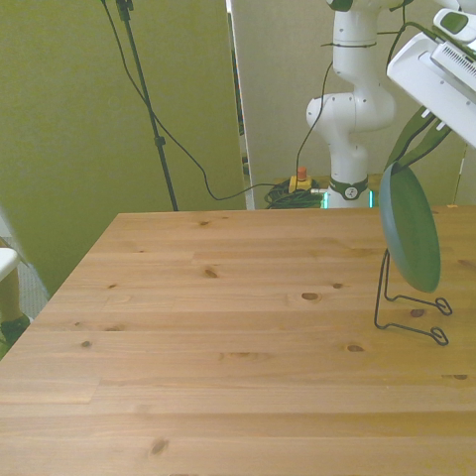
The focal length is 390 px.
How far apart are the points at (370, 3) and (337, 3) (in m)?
0.07
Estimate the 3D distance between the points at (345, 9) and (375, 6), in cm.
6.6
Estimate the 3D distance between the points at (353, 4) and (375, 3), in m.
0.05
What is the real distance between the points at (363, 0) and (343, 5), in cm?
4.2
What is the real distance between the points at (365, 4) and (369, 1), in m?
0.01
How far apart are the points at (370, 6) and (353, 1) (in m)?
0.05
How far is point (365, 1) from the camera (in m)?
0.83
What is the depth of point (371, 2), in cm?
83.2
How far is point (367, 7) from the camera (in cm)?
84.7
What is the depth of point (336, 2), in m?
0.82
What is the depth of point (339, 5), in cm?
82.8
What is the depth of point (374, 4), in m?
0.84
